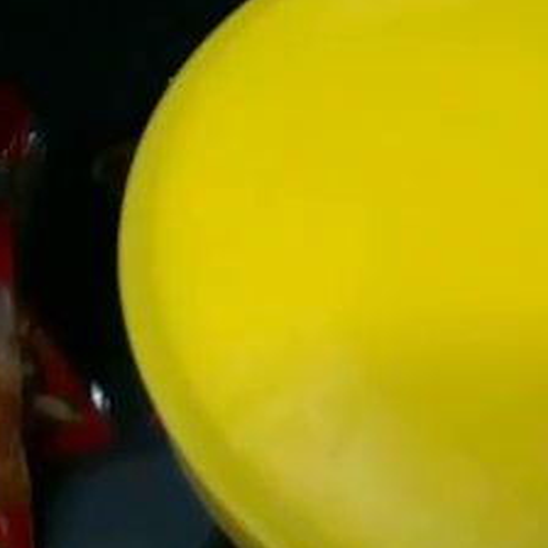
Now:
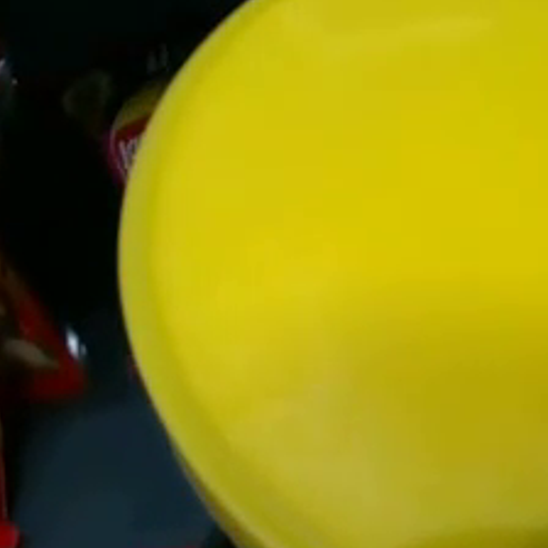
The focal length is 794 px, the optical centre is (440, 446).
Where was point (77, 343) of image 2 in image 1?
[101, 397]
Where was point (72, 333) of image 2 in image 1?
[96, 388]
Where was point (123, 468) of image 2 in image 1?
[147, 521]
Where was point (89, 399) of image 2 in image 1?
[112, 451]
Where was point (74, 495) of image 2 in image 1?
[100, 547]
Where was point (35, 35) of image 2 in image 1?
[65, 109]
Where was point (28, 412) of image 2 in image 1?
[54, 465]
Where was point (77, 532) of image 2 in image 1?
out of view
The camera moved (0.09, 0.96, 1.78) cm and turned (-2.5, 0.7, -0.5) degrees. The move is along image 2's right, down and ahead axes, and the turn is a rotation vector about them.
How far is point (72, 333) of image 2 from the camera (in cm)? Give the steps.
Same point in image 1: (96, 388)
Lens distortion: small
With the camera's turn undone = (96, 388) rotated by (2.5, -0.7, 0.5) degrees = (84, 350)
Parallax in y = 350 − 333 = 17 px
Pixels from centre = 350 − 446 = -96 px
Depth = (focal length × move down − pixels from centre × move ahead) ÷ parallax = (794 × 0.96 − (-96) × 1.78) ÷ 17 = (762.24 − (-170.88)) ÷ 17 = 933.12 ÷ 17 = 54.9 cm
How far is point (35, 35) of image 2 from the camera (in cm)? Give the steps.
Same point in image 1: (65, 109)
Lens distortion: too large to triangulate
Depth by eye ≈ 51.0 cm
